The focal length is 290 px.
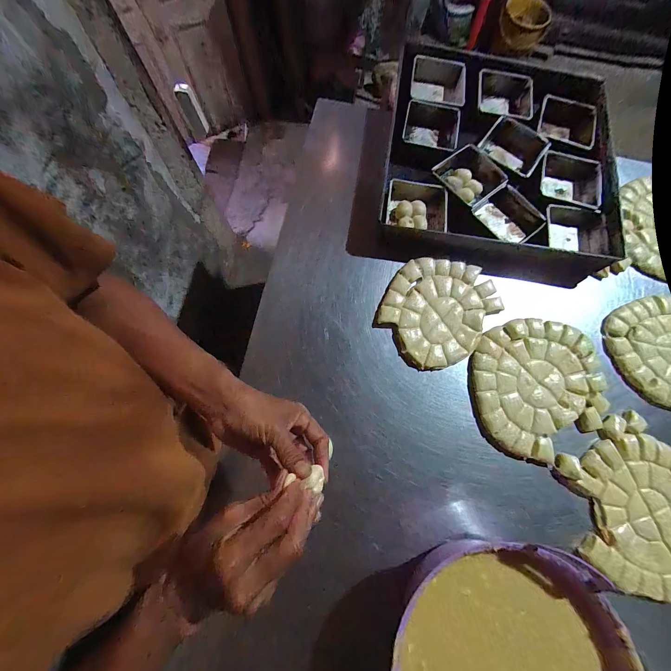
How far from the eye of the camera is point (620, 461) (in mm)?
484

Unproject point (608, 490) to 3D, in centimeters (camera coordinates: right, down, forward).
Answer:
(44.4, 25.2, 47.4)

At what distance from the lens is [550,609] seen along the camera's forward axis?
1.215 feet

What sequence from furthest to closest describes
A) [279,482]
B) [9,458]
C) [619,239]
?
[619,239]
[279,482]
[9,458]

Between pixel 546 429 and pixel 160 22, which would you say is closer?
pixel 546 429

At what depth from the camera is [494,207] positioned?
0.604 meters

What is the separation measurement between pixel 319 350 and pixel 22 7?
0.736 meters

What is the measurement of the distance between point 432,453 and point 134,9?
1.573 m

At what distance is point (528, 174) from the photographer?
0.577m

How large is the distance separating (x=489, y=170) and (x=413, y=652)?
2.578 ft

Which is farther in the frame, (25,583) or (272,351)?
(272,351)

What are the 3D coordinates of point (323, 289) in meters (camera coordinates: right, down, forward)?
(-0.023, -0.087, 0.557)

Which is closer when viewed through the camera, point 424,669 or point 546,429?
point 424,669

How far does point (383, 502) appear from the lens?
48.0cm

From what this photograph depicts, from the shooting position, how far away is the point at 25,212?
0.766ft

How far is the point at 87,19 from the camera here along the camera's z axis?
22.75 inches

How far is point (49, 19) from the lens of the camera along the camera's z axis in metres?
0.512

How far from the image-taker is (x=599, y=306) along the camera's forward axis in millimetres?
556

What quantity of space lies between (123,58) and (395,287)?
0.803m

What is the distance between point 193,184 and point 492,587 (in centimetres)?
127.0

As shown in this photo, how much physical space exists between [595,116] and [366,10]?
126.7 cm

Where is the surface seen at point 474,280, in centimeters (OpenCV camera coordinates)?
(26.6, -10.5, 55.9)

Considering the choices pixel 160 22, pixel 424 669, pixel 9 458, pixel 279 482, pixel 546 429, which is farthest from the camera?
pixel 160 22
